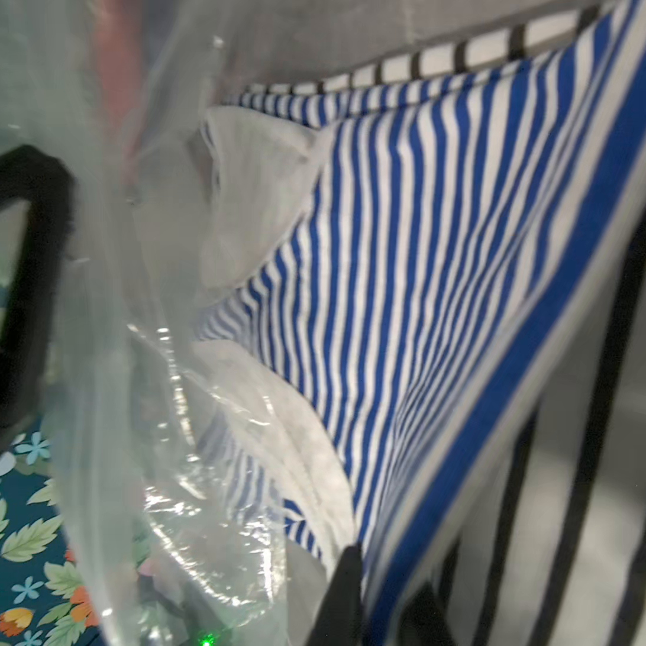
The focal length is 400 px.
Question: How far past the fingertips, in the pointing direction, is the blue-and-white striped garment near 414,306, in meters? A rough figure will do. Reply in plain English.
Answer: The gripper's remaining advance to be level with the blue-and-white striped garment near 414,306 is 0.07 meters.

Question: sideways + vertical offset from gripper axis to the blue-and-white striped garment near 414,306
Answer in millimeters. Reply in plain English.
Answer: Aligning the claw with the blue-and-white striped garment near 414,306 in the gripper's own frame takes 19 millimeters to the right and 35 millimeters up.

